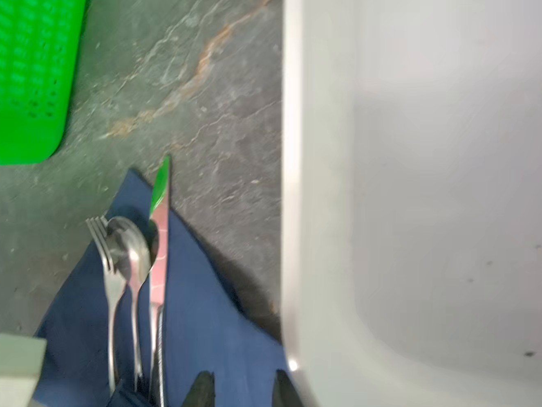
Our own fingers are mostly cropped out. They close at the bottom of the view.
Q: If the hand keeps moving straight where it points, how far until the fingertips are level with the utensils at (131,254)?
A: 4.0 inches
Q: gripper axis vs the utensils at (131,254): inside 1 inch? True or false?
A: False
